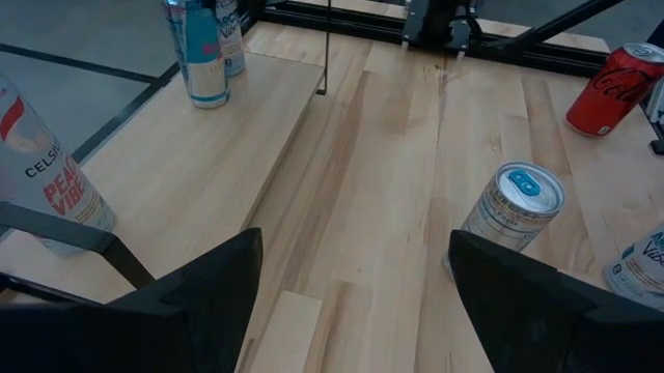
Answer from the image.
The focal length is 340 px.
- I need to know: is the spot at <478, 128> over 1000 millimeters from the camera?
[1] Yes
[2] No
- 2
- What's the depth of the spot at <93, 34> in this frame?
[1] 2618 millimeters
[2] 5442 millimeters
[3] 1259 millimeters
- 1
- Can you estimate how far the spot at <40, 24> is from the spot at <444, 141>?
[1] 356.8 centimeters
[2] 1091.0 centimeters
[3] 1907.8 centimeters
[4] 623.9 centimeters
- 1
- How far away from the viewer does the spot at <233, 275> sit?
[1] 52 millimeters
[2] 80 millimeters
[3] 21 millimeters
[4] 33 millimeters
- 2
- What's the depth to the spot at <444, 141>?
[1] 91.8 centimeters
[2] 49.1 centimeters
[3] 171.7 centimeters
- 2
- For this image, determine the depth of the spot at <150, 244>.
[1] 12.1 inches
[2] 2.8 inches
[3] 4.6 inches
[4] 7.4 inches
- 1
